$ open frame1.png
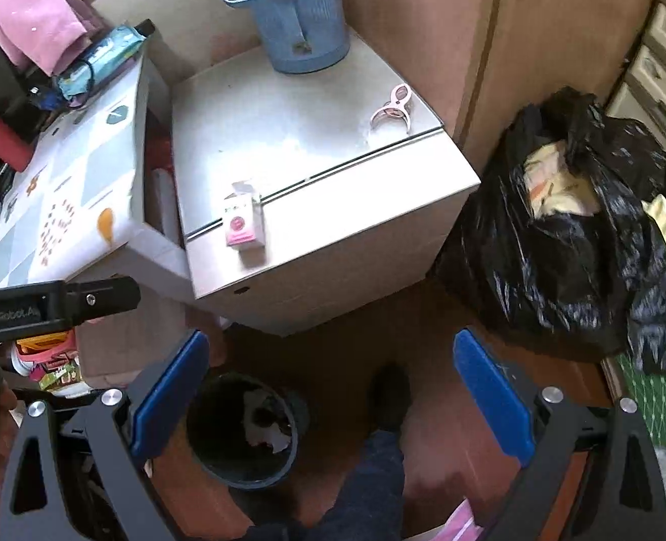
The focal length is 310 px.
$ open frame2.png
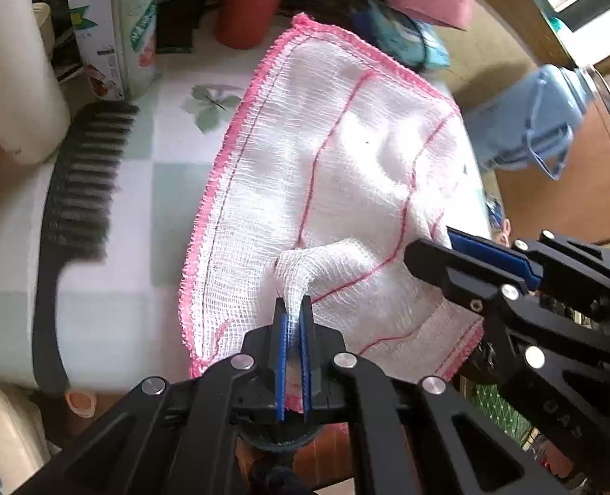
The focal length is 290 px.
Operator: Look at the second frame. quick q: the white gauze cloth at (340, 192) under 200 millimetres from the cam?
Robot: Yes
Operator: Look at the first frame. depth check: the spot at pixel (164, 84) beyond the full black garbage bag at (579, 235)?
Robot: Yes
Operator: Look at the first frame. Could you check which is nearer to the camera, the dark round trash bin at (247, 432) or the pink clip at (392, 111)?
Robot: Closer: the pink clip
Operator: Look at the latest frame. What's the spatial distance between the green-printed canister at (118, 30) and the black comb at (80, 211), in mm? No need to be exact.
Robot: I get 129 millimetres.
